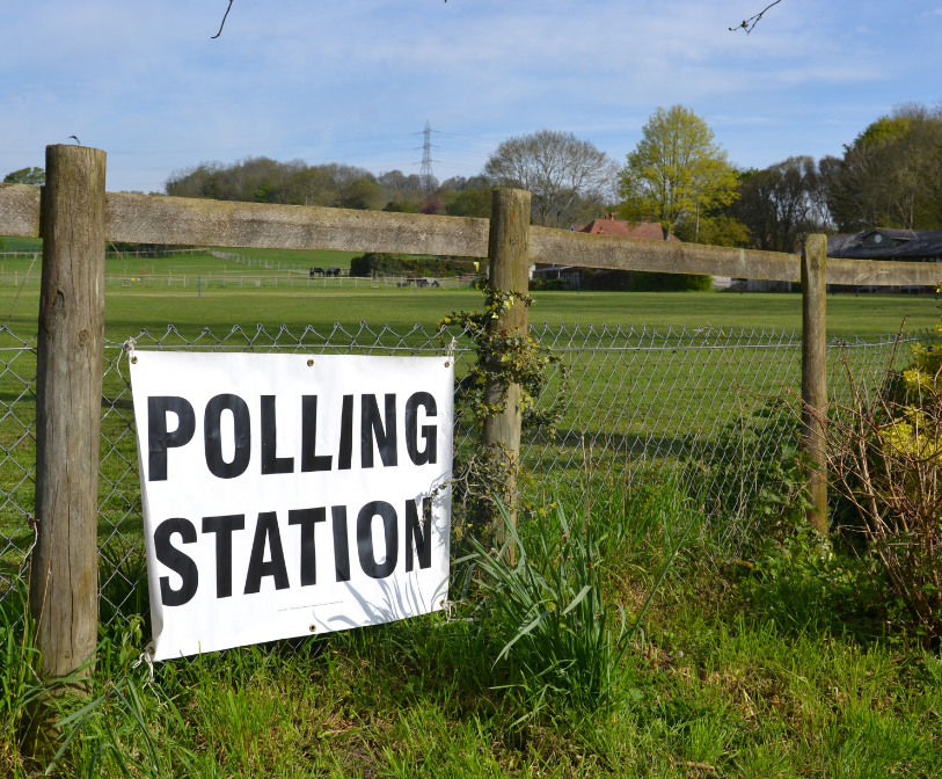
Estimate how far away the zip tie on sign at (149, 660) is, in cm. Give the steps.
Opposite edges: (150, 641), (148, 683)
True size ≈ 12.3 cm
Apparent size = √((150 - 148)² + (683 - 641)²) = 42 px
Focal length ≈ 790 px
Depth = focal length · true size / apparent size = 790 · 12.3 / 42 = 231.4 cm
